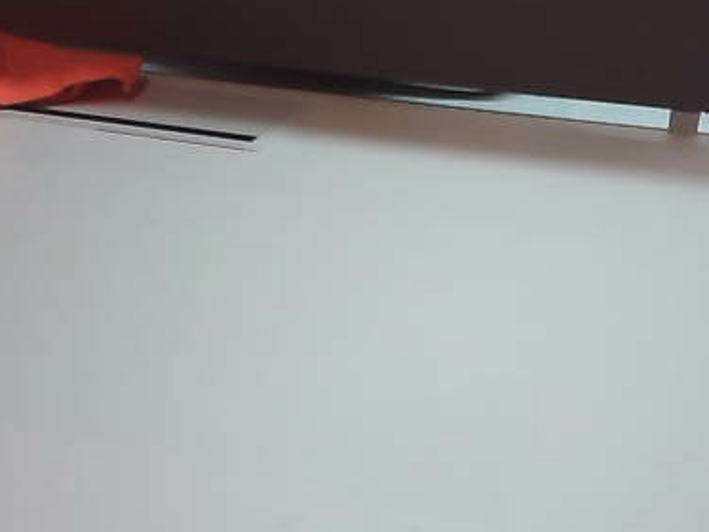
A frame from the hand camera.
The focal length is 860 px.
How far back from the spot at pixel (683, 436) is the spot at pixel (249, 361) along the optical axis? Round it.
6 cm.
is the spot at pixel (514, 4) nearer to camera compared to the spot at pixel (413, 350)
Nope.
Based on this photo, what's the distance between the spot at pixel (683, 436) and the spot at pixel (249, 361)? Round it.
20 cm.
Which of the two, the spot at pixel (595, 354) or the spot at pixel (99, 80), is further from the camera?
The spot at pixel (99, 80).
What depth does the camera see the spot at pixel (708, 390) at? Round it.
38 cm.
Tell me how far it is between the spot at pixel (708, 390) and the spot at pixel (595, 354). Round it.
6 cm.
